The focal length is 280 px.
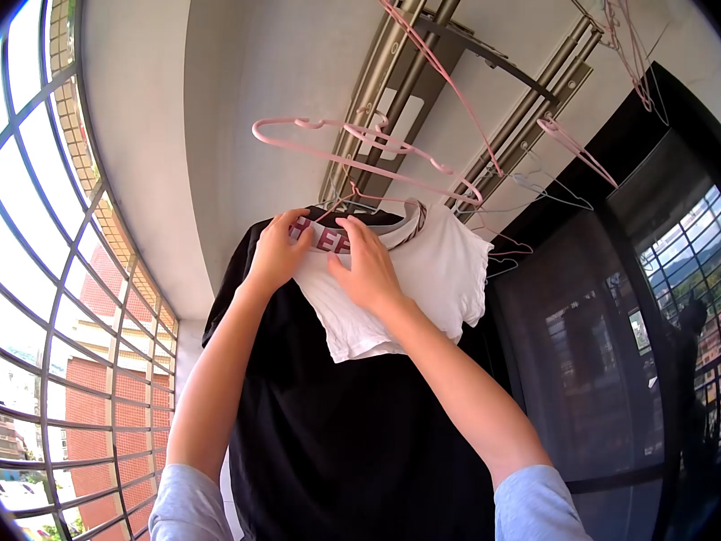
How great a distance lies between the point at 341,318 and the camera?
394mm

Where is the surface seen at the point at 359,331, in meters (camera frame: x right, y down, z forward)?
(-0.002, 0.086, 0.386)

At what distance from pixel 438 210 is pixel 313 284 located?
1.097ft

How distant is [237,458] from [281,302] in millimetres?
267

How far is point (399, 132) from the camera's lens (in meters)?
0.92

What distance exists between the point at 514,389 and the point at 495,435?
3.768 feet

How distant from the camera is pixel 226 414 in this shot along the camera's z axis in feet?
0.84

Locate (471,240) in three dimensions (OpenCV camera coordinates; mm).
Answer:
(231, -62, 544)

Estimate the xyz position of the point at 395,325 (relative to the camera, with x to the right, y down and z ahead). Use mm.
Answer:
(43, 68, 343)

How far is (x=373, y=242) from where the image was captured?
0.42m

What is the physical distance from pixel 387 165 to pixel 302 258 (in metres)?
0.87

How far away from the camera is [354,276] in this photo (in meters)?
0.38

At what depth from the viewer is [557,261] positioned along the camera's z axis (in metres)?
1.22

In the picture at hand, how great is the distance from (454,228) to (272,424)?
0.50 meters

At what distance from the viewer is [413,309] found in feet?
1.16

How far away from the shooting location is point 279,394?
36.8cm

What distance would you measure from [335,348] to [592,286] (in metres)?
1.94

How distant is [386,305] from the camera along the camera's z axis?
0.35 meters
